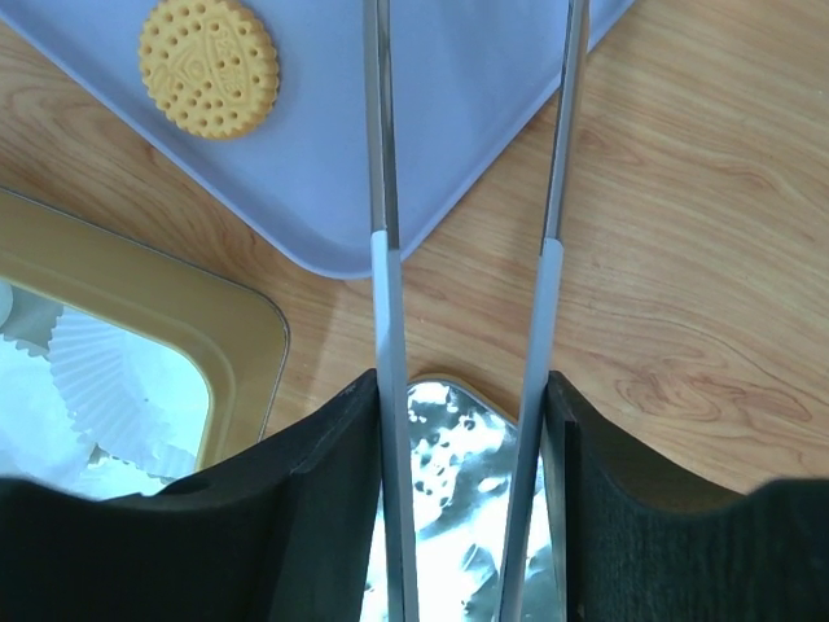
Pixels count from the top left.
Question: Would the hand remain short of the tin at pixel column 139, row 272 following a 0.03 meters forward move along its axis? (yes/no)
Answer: Yes

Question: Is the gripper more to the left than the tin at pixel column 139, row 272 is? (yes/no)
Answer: No

